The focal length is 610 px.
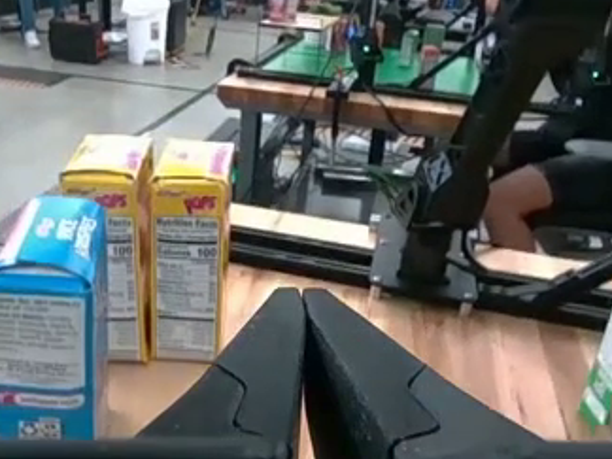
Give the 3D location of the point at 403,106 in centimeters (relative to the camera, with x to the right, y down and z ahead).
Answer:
(26.8, -34.5, 173.7)

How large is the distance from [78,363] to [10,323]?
1.17 inches

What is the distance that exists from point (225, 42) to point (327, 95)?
4.638 m

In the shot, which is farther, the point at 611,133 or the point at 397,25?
the point at 397,25

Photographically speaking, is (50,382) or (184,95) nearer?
(50,382)

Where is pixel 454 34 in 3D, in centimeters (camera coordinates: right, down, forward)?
(61.8, -82.1, 261.2)

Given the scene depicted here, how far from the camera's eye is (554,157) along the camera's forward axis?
192.6 cm

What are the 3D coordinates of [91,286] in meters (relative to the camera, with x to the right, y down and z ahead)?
(-0.081, 0.021, 0.224)

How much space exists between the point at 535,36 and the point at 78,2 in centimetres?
609.1

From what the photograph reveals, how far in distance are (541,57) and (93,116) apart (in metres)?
4.097

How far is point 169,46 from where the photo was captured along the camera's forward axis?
576.6 centimetres

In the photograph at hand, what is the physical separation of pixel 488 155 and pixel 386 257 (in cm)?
20.4

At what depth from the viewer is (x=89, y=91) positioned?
15.776ft

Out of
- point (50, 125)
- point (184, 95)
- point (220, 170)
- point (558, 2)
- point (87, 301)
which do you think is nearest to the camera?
point (87, 301)

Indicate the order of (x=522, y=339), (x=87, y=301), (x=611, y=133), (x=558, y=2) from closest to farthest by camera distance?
(x=87, y=301), (x=558, y=2), (x=522, y=339), (x=611, y=133)

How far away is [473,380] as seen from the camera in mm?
635

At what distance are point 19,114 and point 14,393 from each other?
439.4 centimetres

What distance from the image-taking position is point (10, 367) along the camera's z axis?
0.226 m

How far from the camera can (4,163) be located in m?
3.283

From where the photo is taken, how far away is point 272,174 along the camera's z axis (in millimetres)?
2394

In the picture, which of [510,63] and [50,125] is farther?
[50,125]

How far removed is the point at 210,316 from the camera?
0.362m

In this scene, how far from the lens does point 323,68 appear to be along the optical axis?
77.47 inches
